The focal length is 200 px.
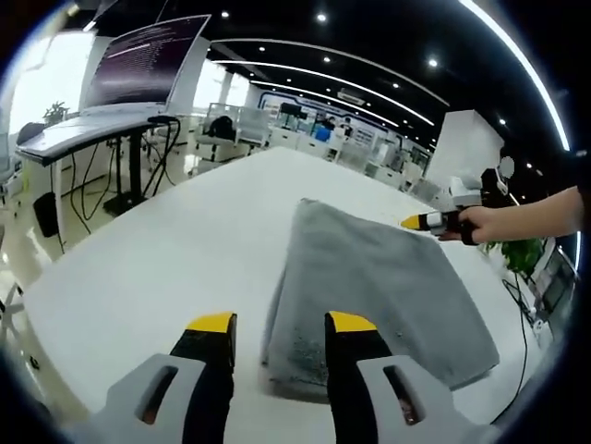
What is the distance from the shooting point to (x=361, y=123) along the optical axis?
5172 mm

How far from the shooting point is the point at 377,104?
4726 millimetres

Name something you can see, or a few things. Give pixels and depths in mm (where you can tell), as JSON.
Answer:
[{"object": "grey towel", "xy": [369, 296], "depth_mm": 207}, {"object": "large screen", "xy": [148, 60]}, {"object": "white table", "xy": [166, 259], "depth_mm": 171}]

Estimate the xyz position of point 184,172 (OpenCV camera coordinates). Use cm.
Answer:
(-141.8, -71.6, 233.0)

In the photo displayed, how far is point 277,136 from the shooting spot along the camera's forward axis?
263.6cm

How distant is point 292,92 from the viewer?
16.637ft

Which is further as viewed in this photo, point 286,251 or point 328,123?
point 328,123

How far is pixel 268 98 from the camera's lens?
519.7cm

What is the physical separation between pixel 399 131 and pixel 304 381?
22.221 feet

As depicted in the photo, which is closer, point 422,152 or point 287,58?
point 287,58

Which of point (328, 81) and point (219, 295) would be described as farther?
point (328, 81)

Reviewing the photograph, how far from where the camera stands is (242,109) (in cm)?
243.5

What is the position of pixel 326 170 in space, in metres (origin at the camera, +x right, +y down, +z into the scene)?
(0.156, -0.225, 0.777)

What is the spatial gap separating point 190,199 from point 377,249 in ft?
1.056

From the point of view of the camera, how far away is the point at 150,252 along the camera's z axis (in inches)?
6.65

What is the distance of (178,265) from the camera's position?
0.171 m

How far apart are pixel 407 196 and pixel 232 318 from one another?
116.6 centimetres

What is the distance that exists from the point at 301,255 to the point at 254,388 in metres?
0.167
